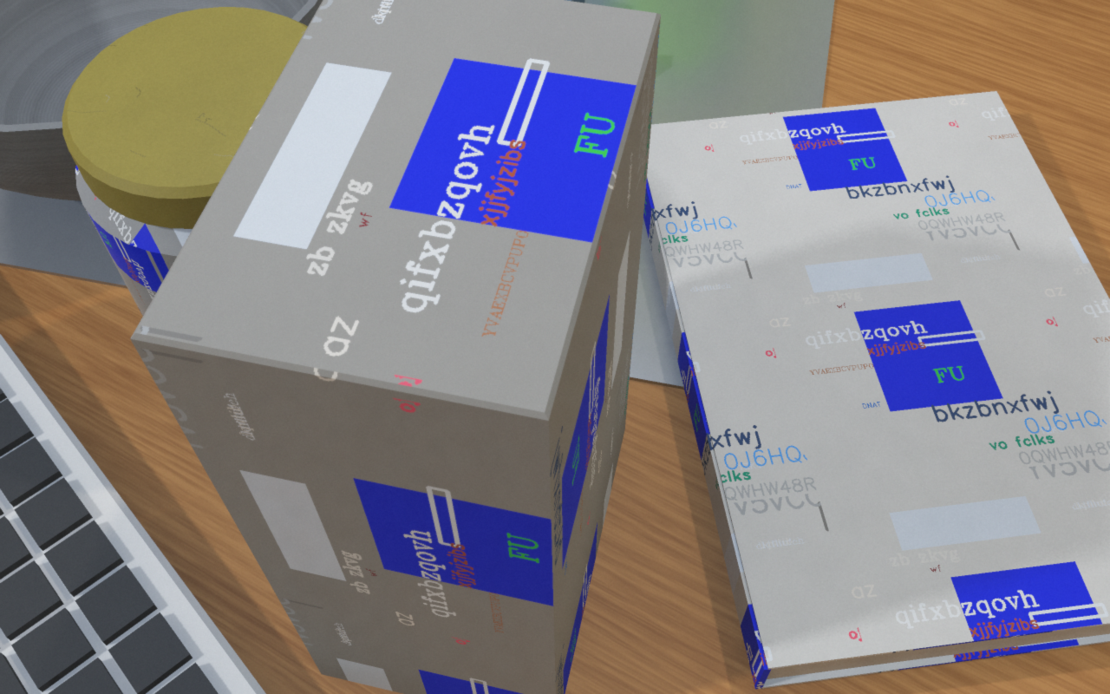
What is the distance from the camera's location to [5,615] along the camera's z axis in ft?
0.973

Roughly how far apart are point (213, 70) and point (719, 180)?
0.184 meters

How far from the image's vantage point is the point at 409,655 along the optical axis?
27.1 cm

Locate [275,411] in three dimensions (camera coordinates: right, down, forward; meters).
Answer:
(-0.047, 0.011, 0.180)

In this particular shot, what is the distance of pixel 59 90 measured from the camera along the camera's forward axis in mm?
439

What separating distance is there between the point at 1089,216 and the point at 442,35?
29.5cm

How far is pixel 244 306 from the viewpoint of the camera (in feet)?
0.569

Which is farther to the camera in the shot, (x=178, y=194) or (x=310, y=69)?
(x=178, y=194)

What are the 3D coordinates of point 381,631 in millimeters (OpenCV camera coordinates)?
(-42, 69, 261)

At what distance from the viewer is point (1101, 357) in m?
0.343

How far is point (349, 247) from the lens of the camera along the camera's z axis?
0.181 meters

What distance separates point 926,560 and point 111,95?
0.838ft

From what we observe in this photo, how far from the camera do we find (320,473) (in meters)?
0.195

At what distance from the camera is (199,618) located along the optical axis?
29.9 cm

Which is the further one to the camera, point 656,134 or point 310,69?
point 656,134

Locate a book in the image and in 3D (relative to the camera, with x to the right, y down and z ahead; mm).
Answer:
(888,383), at (105, 11, 338)

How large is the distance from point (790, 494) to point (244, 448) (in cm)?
17.7

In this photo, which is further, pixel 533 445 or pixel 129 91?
pixel 129 91
